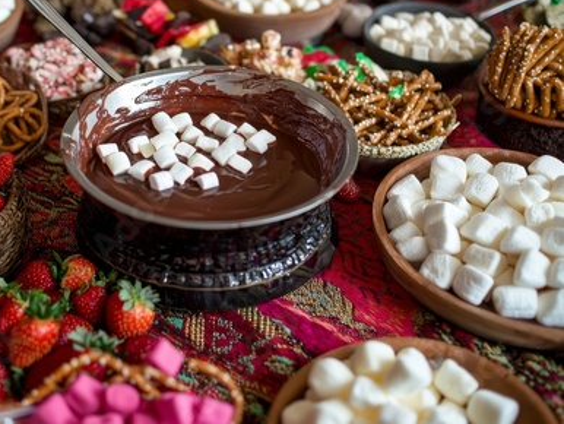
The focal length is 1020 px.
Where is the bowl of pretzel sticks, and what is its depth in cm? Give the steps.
Pixel: (389, 111)
Edges: (314, 75), (446, 138)
Apparent size = sqrt((446 - 314)^2 + (138 - 75)^2) = 146 px
Real size: about 13.4 cm
Depth = focal length * real size / apparent size = 1020 * 13.4 / 146 = 93.6 cm
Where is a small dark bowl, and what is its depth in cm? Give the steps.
Pixel: (417, 65)
Edges: (364, 29), (482, 57)
Apparent size = sqrt((482 - 364)^2 + (57 - 29)^2) = 121 px
Real size: about 12.3 cm
Depth = focal length * real size / apparent size = 1020 * 12.3 / 121 = 103.7 cm
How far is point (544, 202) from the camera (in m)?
0.821
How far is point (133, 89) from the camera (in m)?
0.879
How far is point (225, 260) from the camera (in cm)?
76.9
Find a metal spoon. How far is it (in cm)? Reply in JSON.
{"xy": [63, 25], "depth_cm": 89.1}
